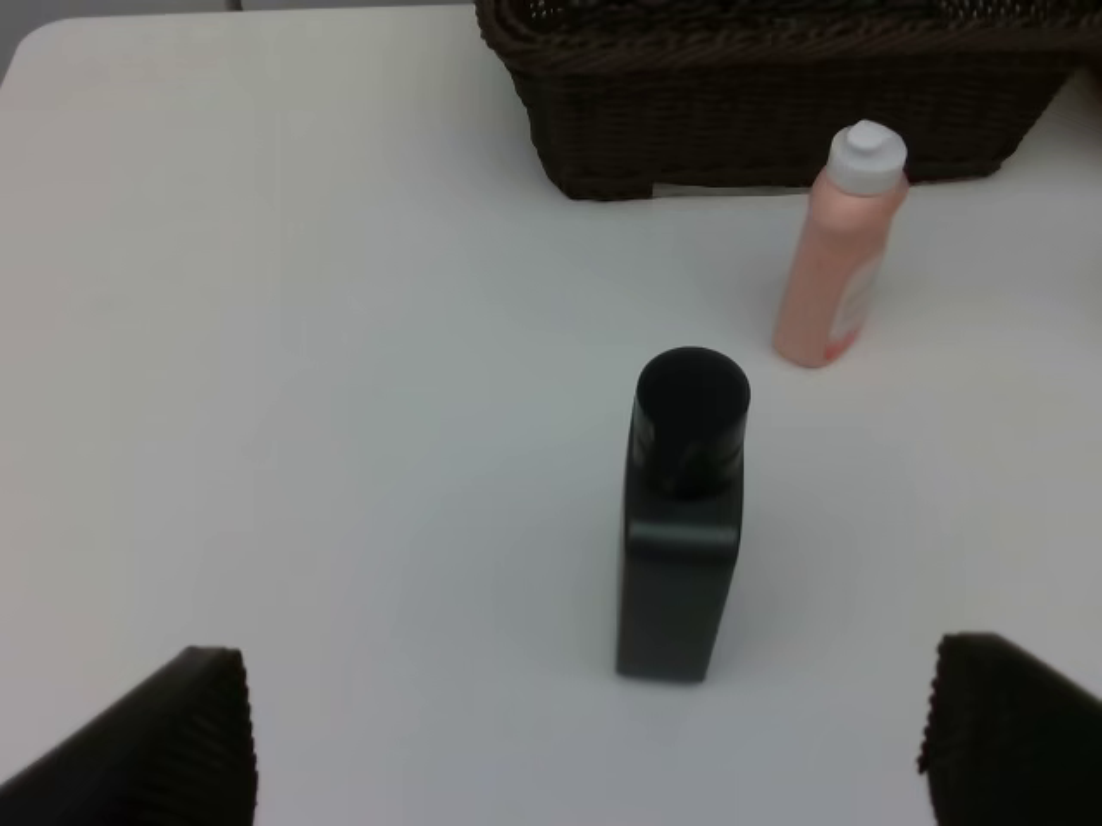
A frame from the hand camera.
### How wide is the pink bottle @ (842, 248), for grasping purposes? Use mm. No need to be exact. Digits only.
33

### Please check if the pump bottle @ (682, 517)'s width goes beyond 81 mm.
no

